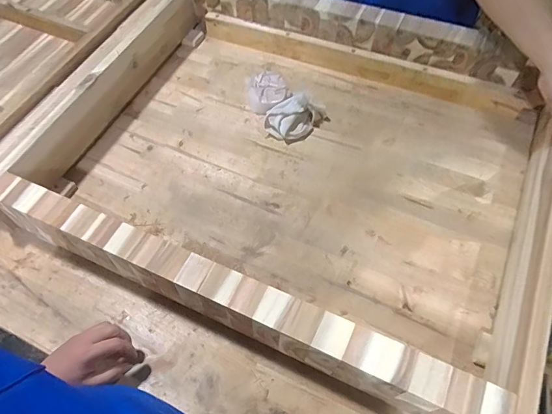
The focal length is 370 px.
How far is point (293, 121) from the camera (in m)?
0.716
